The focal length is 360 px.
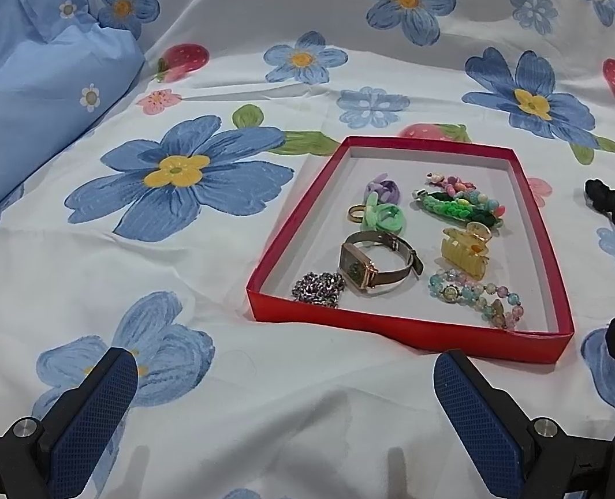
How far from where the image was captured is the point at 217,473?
126 millimetres

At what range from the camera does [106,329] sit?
21.9 cm

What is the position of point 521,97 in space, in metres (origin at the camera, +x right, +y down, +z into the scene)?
(0.396, -0.275, 0.525)

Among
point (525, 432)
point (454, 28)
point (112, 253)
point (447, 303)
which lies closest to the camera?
point (525, 432)

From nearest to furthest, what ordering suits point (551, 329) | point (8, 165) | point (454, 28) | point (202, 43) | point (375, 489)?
point (375, 489) < point (551, 329) < point (8, 165) < point (454, 28) < point (202, 43)

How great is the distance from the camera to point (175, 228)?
318 mm

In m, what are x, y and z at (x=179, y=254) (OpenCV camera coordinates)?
(-0.108, 0.004, 0.288)

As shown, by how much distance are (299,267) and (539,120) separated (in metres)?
0.498

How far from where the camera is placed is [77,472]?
0.059 m

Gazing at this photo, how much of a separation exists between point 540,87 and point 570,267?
49.0cm

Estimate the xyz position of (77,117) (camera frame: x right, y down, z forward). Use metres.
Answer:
(-0.382, -0.224, 0.479)

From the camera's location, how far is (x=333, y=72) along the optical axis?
0.556 m

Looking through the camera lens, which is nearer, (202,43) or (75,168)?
(75,168)

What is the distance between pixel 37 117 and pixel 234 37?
386 millimetres

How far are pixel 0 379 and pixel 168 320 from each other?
0.493 ft

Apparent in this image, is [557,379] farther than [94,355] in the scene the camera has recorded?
No

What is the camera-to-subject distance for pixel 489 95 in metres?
0.531

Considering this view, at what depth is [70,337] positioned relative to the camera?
0.704 ft

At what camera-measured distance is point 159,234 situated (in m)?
0.317

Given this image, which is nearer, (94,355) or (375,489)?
(375,489)

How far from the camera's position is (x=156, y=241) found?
1.005ft

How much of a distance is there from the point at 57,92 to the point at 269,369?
22.81 inches

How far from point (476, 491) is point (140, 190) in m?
0.420
